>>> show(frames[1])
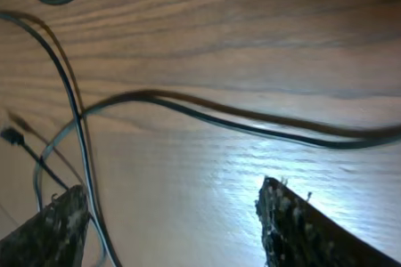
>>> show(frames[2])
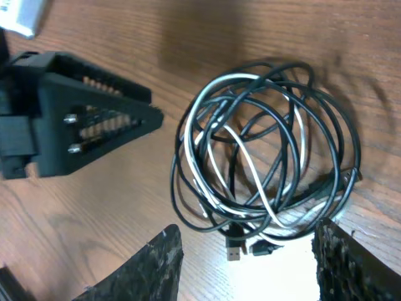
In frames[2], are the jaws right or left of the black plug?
left
